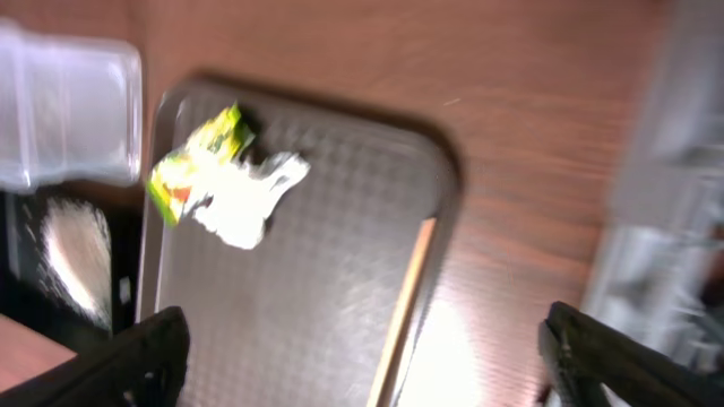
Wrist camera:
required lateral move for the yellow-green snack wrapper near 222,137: left
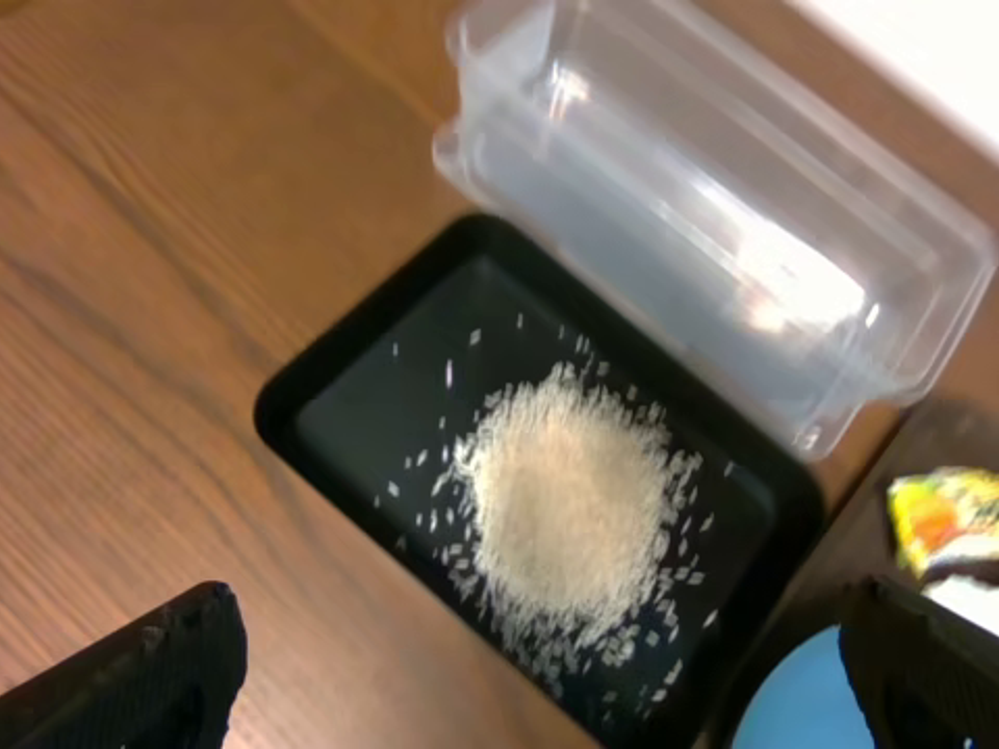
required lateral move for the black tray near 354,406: left
